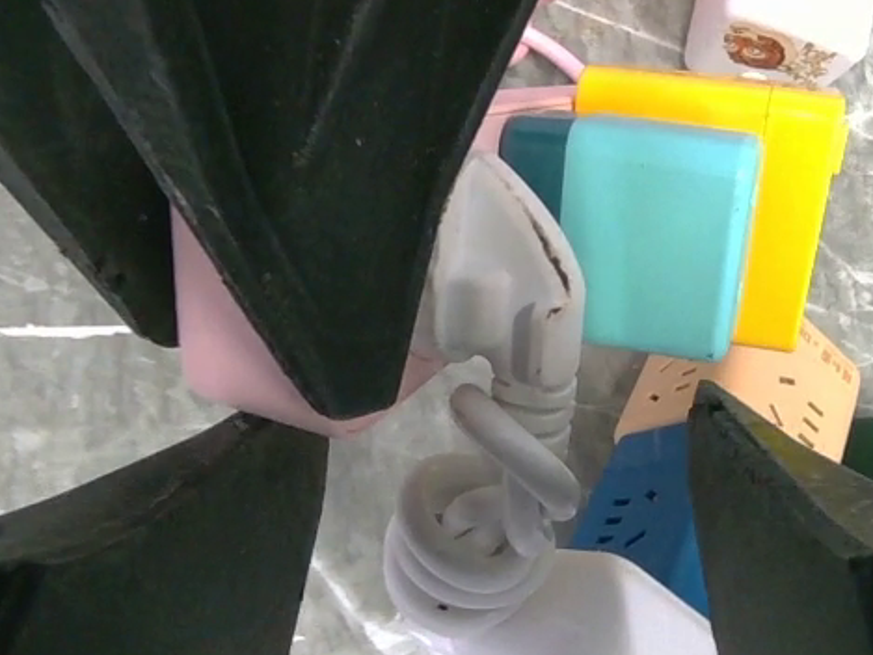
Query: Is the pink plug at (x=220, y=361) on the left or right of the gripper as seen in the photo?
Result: left
